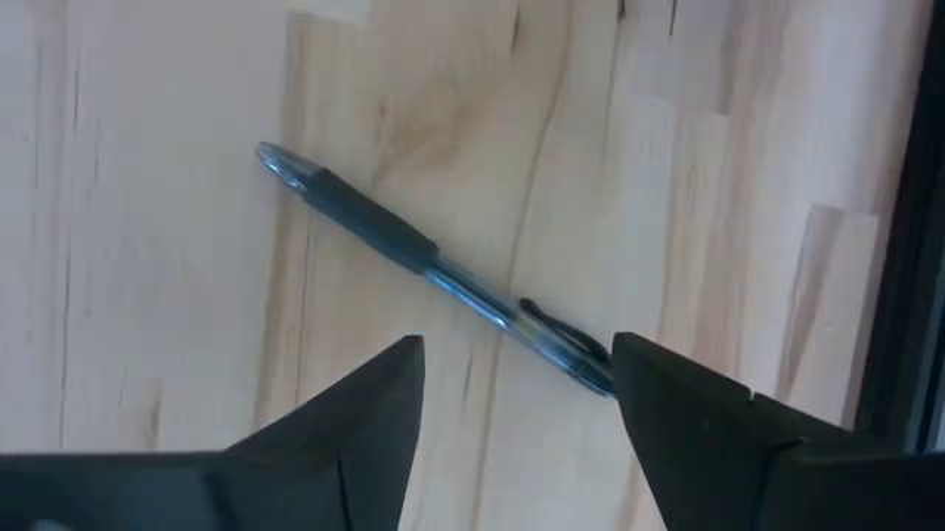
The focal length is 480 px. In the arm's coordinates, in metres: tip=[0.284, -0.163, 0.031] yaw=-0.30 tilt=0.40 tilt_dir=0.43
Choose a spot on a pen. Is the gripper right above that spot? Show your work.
Pen: at (433, 267)
Going straight down, the gripper lands at: (463, 312)
Offset right in the image ≈ -0.011 m
Offset up in the image ≈ 0.014 m
Image right, in the arm's axes = (cos(yaw), sin(yaw)) = (cos(-0.30), sin(-0.30)) = (0.955, -0.296)
Image up, in the arm's axes = (-sin(yaw), cos(yaw)) = (0.296, 0.955)
Move = offset right · image right + offset up · image up = -0.011 · (0.955, -0.296) + 0.014 · (0.296, 0.955) = (-0.006, 0.017) m
Target = tip + move = (0.284, -0.163) + (-0.006, 0.017) = (0.278, -0.146) m
Length of the move = √((-0.006)² + 0.017²) = 0.018 m
Lined up (within 0.02 m)? 0.018 < 0.02, so yes
